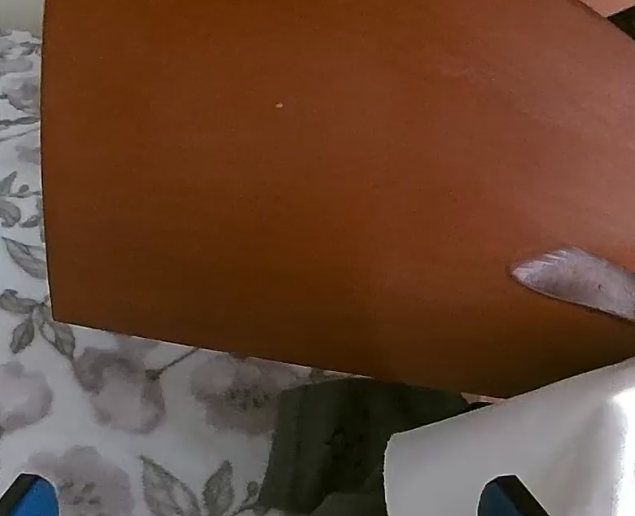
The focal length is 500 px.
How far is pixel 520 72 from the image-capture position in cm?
10.4

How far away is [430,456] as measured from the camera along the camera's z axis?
0.161 m

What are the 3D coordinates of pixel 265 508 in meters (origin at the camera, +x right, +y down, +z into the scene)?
(-0.027, 0.137, 0.249)

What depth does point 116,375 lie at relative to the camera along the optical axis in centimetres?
27.4

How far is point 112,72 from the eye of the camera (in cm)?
9.9

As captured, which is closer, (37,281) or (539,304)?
(539,304)

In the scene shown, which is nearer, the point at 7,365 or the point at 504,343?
the point at 504,343

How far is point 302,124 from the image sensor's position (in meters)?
0.113

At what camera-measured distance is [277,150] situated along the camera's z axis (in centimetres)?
11.8

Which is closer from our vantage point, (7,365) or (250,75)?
(250,75)

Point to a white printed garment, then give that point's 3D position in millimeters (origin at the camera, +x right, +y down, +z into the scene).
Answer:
(593, 486), at (84, 63, 120)

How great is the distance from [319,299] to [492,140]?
0.071 metres

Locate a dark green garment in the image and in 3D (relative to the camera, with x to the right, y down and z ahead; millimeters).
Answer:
(341, 510), at (13, 116, 210)

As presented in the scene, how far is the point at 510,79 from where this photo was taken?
10.6 centimetres

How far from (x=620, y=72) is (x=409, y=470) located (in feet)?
0.461

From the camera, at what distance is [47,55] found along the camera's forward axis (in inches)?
3.68

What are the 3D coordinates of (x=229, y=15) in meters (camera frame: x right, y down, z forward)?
(-0.017, -0.051, 0.094)

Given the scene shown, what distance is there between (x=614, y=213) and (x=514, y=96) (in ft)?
0.177

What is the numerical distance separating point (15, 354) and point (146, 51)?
238 mm
